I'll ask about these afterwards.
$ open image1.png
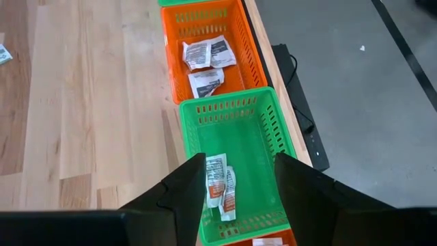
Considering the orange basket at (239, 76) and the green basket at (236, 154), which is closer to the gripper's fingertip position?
green basket

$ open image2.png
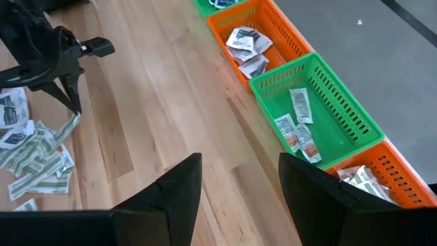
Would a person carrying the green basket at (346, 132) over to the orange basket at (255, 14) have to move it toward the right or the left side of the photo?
left

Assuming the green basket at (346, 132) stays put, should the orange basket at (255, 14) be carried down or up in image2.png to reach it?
down

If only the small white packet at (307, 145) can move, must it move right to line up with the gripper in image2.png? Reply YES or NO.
NO

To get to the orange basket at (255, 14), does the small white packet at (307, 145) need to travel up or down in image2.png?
up

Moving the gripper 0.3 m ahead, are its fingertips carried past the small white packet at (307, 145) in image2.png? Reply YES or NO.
YES

